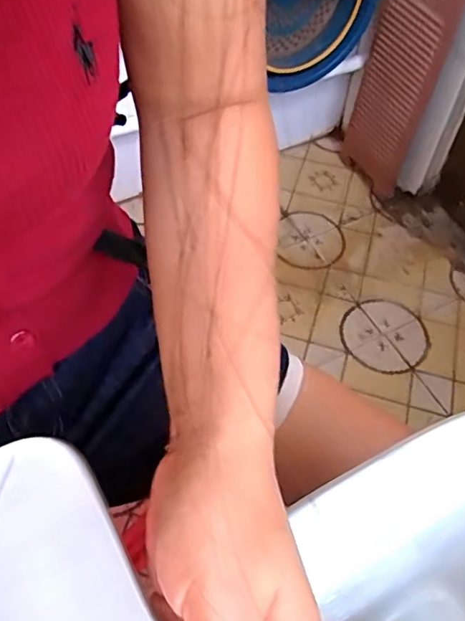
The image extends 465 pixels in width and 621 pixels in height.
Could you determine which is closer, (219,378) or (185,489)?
(185,489)

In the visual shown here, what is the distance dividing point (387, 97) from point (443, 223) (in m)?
0.33

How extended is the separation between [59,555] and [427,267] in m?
1.20

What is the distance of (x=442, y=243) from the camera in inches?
52.07

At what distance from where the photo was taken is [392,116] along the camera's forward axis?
1.25m

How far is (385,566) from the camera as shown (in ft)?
1.22

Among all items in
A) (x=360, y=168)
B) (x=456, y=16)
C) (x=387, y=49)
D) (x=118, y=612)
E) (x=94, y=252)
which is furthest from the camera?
(x=360, y=168)

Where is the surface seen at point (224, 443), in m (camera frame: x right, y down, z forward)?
(-0.003, 0.051, 0.211)

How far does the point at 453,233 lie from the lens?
51.93 inches

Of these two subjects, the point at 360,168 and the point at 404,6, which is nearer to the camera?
the point at 404,6

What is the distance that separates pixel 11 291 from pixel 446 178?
1.28 m

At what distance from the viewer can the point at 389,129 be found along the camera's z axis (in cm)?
127.0

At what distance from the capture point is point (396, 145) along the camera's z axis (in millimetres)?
1260

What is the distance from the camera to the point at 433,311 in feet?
3.98

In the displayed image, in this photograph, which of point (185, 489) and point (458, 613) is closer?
point (185, 489)

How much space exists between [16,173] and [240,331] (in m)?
0.11

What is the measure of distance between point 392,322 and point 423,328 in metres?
0.06

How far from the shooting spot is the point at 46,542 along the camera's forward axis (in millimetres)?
228

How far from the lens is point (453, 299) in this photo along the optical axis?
1223mm

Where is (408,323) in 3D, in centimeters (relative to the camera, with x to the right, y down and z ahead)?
(37.4, 2.8, 116.5)

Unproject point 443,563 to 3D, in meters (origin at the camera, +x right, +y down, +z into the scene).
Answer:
(0.142, 0.170, 0.371)

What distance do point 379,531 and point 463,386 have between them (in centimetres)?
80.0

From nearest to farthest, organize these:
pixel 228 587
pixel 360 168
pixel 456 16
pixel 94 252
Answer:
1. pixel 228 587
2. pixel 94 252
3. pixel 456 16
4. pixel 360 168
